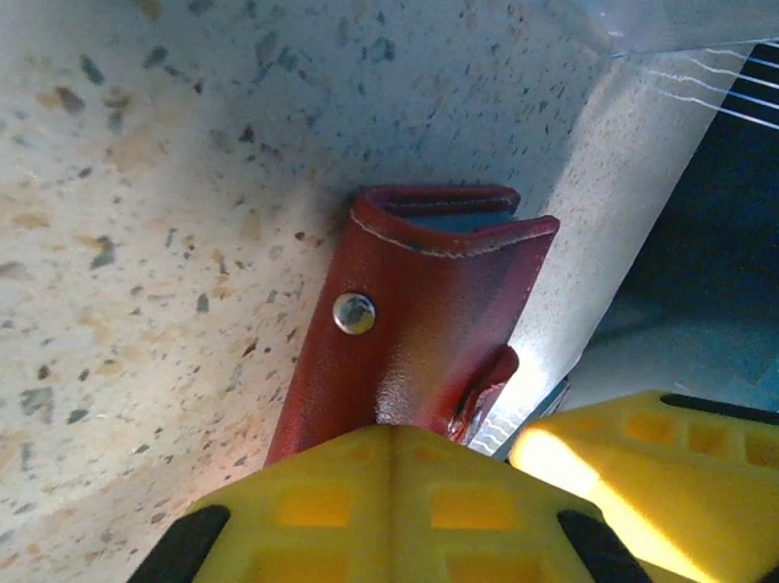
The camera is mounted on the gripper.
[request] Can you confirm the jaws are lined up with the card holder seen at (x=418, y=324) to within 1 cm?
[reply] no
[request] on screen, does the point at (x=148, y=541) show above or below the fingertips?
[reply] below
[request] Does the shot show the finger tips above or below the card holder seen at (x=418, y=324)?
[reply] below
